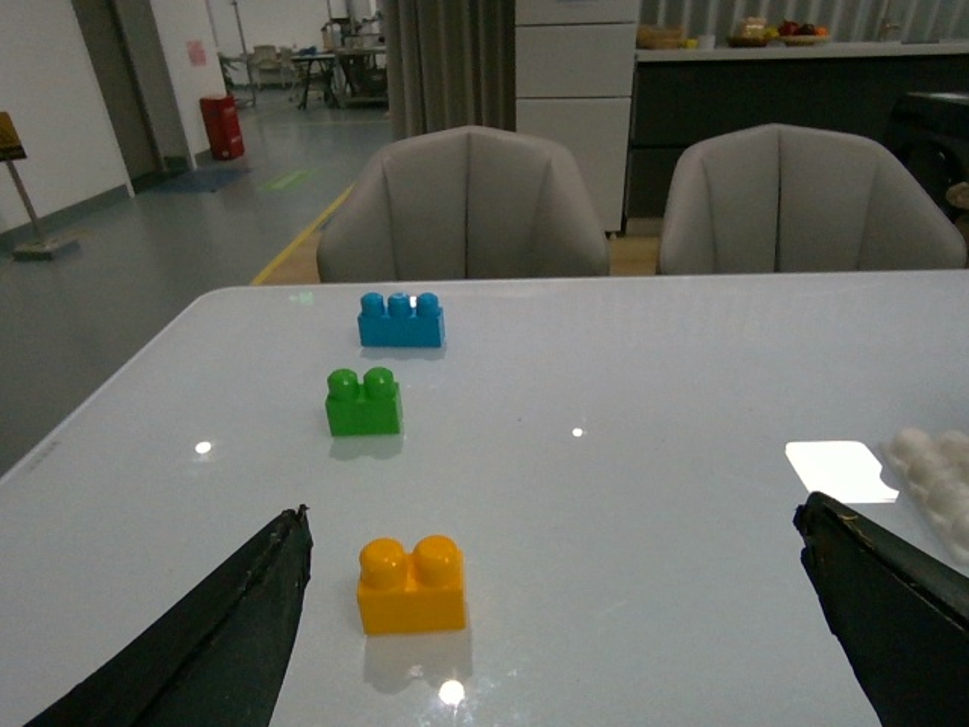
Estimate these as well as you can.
* **the yellow block @ (411, 582) lateral offset from jaws:** 0.052 metres to the left
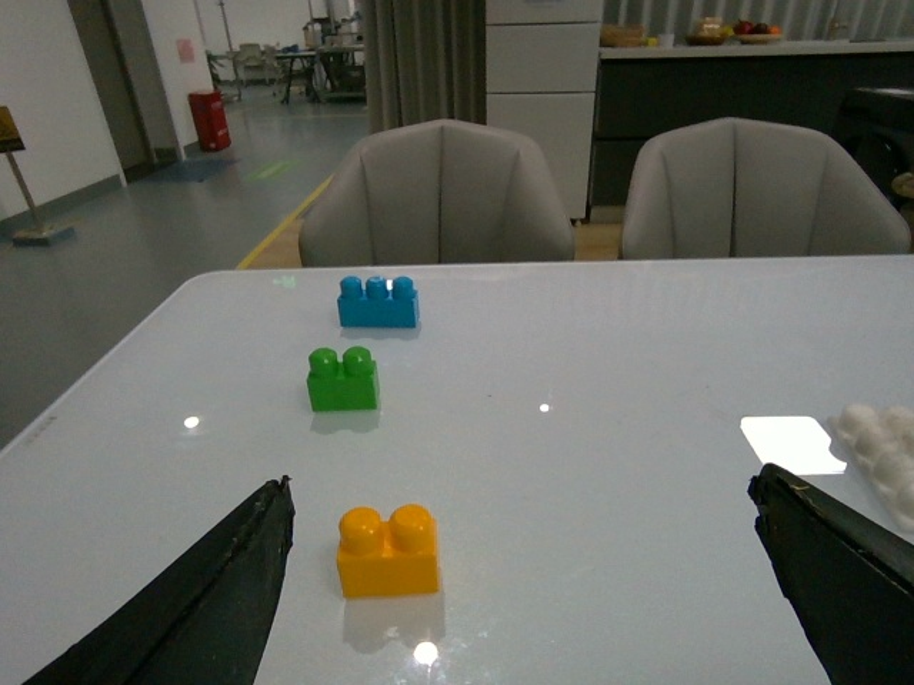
* **the yellow block @ (389, 550) lateral offset from jaws:** 0.051 metres to the left
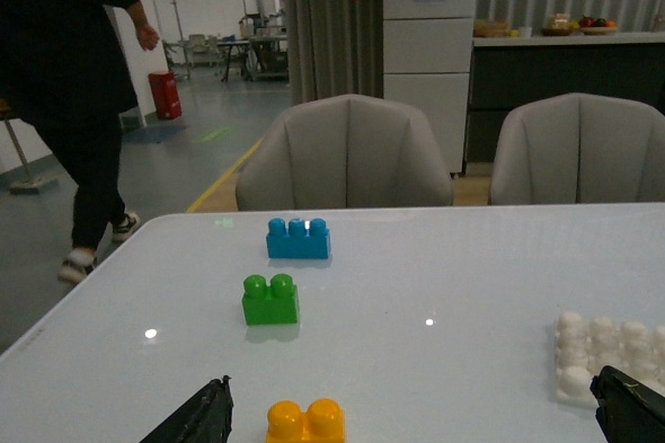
* **the yellow block @ (308, 434) lateral offset from jaws:** 0.050 metres to the left
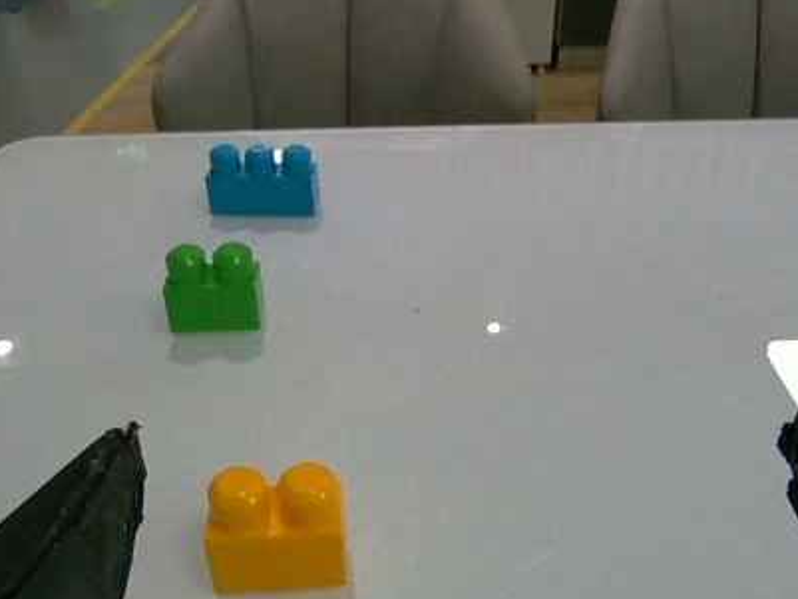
* **the block @ (273, 530) lateral offset from jaws:** 0.053 metres to the left
